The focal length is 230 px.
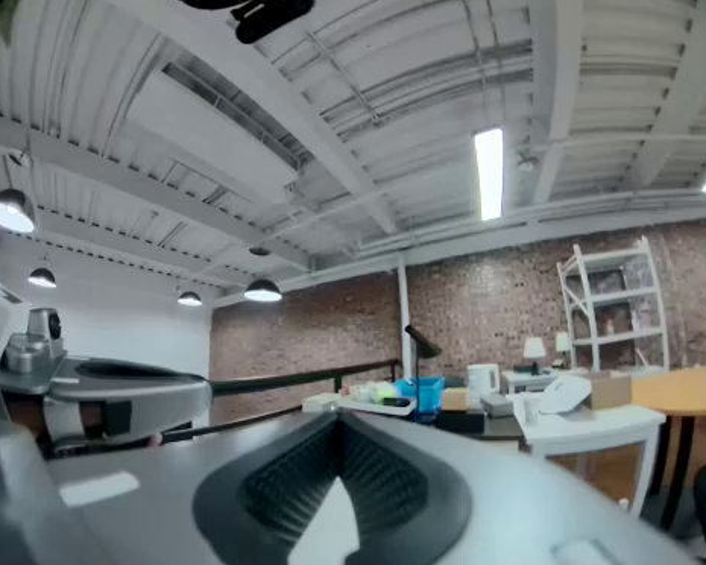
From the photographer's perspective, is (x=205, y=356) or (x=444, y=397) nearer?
(x=444, y=397)

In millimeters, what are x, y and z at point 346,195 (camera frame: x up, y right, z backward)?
(1067, -68, -2720)

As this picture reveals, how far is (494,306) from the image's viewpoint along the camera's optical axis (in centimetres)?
265.7

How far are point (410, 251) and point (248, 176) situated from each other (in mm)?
2418

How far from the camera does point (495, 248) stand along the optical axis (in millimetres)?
2806

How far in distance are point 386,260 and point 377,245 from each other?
43.7 cm

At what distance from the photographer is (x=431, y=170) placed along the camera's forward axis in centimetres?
200.3

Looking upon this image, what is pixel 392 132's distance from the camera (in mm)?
1884

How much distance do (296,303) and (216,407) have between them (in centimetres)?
394.0

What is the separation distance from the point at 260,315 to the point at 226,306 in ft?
5.13

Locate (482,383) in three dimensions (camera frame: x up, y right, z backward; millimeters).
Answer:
(-614, 813, -1244)

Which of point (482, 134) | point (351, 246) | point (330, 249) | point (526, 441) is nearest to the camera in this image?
point (526, 441)

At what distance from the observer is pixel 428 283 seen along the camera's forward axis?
10.417 feet

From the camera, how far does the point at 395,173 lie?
2.40m

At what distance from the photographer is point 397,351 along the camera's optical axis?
314.9cm

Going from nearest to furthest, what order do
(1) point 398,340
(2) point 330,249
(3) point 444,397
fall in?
(3) point 444,397, (1) point 398,340, (2) point 330,249

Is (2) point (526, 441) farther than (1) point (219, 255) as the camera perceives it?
No

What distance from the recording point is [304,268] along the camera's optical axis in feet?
13.53

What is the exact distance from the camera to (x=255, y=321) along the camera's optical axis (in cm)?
486.1

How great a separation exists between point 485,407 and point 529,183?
2.56 m

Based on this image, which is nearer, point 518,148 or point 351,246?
point 518,148

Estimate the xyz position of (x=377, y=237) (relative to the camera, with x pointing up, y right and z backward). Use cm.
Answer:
(72.0, 39.1, -364.6)

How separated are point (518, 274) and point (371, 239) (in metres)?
2.18
